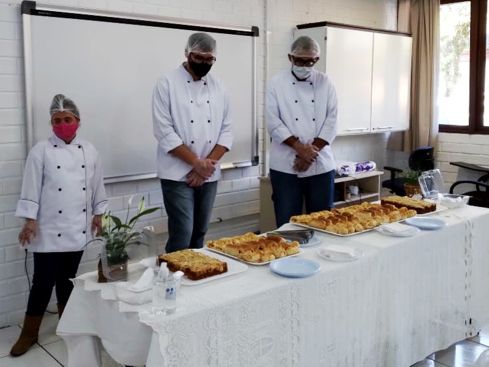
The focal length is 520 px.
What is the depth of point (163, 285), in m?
1.630
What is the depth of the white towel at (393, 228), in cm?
245.3
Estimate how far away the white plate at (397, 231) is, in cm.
242.8
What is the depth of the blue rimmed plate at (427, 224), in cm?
257.2
